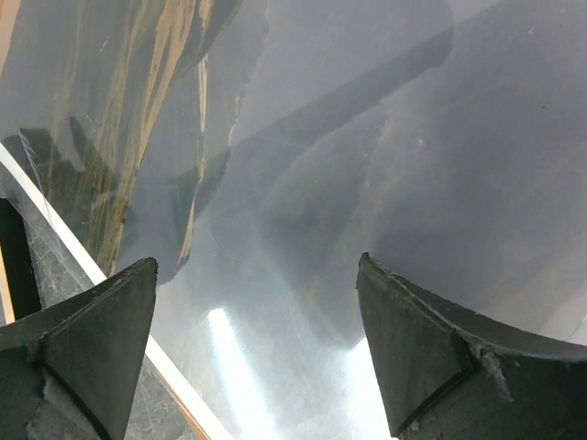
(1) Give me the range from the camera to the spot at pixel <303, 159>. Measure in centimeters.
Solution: The spot at pixel <303, 159> has a depth from the camera of 17.0 centimeters.
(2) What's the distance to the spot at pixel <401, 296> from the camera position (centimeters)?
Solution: Looking through the camera, the spot at pixel <401, 296> is about 10.6 centimeters away.
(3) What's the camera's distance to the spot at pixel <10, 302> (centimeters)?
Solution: The distance between the lens and the spot at pixel <10, 302> is 27.7 centimeters.
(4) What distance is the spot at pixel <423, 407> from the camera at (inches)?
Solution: Along the camera's viewing axis, the spot at pixel <423, 407> is 3.6 inches out.
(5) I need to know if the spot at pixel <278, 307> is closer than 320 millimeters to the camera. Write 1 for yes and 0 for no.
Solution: 1
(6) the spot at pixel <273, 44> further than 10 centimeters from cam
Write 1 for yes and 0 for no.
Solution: 1
